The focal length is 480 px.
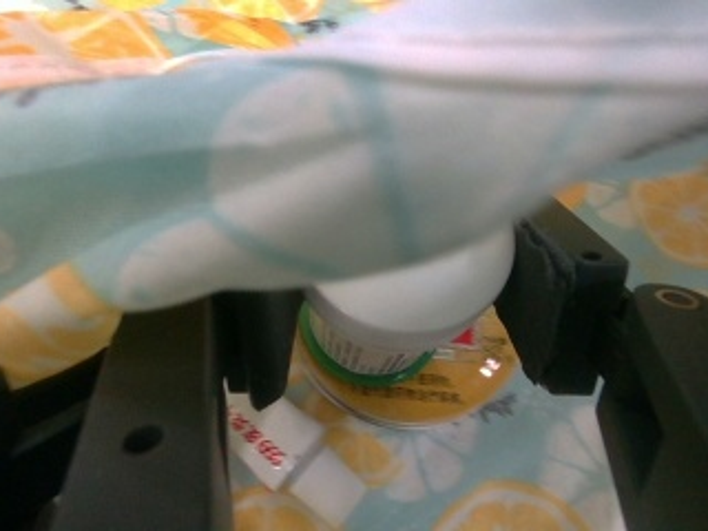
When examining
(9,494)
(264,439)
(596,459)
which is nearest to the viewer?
(9,494)

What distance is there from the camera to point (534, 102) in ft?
0.22

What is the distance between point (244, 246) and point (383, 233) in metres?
0.02

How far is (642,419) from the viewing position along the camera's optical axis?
0.239 ft

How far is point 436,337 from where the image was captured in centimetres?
7.8

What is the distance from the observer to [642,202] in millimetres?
189

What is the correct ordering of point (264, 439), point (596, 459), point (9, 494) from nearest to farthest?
point (9, 494) → point (264, 439) → point (596, 459)

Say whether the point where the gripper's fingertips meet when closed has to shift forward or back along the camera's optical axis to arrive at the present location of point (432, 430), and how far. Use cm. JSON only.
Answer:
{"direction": "forward", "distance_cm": 4.0}

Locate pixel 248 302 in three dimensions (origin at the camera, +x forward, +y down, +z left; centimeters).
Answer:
(7.9, 0.6, 1.7)

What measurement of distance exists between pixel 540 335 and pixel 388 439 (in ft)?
0.25

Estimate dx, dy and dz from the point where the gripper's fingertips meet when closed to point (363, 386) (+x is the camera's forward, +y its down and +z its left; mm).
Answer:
(18, 36, 4)

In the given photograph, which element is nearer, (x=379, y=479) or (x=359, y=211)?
(x=359, y=211)

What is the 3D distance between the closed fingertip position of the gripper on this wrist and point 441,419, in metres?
0.05

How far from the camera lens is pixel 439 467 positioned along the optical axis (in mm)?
143

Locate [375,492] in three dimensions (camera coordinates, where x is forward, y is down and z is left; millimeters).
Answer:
(139, 66, -6)

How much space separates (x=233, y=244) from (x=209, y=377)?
2.0cm

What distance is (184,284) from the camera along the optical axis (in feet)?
0.25

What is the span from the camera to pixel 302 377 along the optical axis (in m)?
0.15

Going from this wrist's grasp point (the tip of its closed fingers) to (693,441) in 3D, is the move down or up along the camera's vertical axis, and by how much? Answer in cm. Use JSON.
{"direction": "down", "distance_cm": 2.5}

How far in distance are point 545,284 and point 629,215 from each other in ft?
0.43

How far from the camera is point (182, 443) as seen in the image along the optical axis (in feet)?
0.17

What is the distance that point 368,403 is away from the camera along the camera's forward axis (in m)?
0.13

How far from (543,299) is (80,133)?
7.9cm

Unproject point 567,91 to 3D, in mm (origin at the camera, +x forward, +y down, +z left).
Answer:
(67, -24, -30)

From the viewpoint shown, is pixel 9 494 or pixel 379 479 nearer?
pixel 9 494

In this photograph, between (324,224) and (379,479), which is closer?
(324,224)
